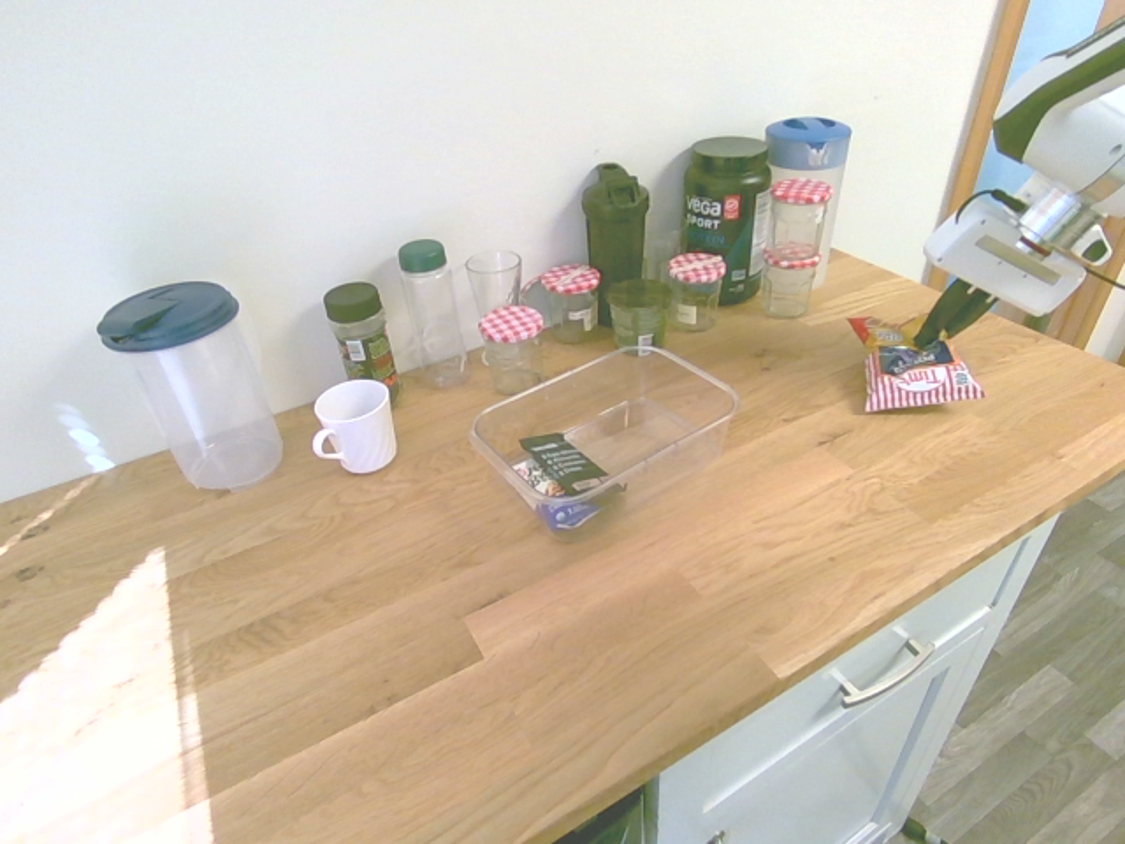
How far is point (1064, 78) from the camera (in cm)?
58.6
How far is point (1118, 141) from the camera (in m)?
0.617
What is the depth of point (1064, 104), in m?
0.601
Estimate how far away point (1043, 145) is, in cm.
64.7
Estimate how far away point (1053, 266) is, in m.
0.797
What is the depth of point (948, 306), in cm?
83.3
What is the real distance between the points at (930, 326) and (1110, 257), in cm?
18.9
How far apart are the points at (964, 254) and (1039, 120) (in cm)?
16.7
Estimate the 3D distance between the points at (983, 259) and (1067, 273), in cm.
11.6
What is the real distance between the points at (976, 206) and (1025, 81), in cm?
13.6
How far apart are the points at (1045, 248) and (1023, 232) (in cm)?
2.9
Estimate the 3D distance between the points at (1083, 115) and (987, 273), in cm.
20.3
